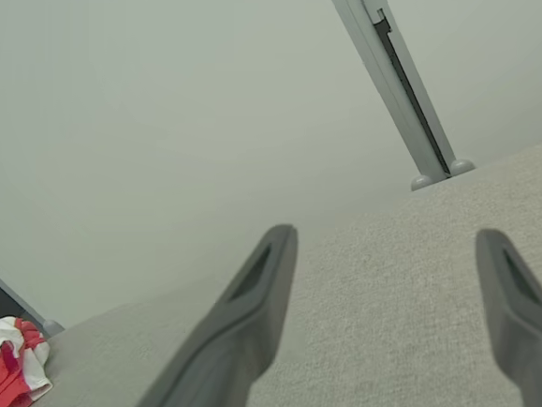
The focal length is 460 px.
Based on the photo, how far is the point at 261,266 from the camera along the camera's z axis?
3.81 inches

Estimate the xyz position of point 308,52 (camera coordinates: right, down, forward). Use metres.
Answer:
(0.055, -0.221, 0.687)

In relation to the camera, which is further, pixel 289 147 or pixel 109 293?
pixel 109 293

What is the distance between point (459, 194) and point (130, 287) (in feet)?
2.866

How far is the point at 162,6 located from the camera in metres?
0.728

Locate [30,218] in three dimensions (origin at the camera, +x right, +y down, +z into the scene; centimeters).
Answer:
(-47.5, 3.1, 107.2)

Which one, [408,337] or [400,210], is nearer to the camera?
[408,337]

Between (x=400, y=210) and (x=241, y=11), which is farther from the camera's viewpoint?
(x=241, y=11)

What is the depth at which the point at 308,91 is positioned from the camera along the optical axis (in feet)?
2.350

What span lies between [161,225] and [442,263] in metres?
0.739

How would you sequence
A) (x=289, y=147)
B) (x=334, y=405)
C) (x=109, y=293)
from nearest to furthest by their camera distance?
(x=334, y=405)
(x=289, y=147)
(x=109, y=293)

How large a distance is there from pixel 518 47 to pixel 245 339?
25.53 inches

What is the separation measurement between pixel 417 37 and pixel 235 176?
1.285ft

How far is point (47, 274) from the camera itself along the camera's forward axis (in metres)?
1.165

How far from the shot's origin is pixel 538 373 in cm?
6.3

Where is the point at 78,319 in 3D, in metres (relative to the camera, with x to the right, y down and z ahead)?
(-0.448, 0.277, 1.228)

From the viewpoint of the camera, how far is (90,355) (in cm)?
54.6

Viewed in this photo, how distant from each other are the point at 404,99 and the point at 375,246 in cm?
37.4

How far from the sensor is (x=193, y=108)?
80.2 centimetres

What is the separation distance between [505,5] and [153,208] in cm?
70.5

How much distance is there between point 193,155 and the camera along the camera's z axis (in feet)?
2.794

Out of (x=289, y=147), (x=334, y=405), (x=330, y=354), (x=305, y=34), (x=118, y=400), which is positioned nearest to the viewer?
(x=334, y=405)

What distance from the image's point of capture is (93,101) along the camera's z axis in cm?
86.3
